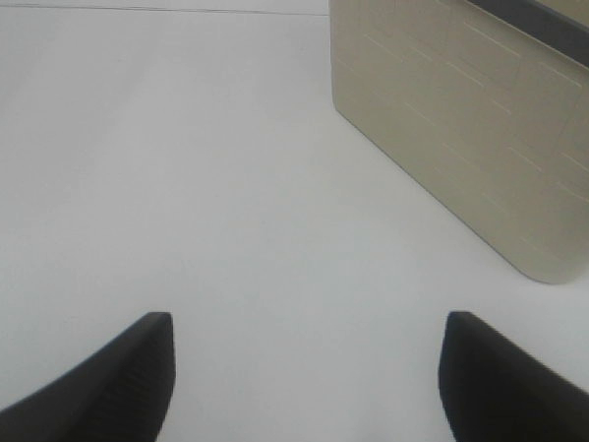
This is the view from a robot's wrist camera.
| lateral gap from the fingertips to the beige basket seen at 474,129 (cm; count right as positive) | 13.2 |
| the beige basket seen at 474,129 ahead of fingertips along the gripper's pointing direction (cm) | 26.9 |
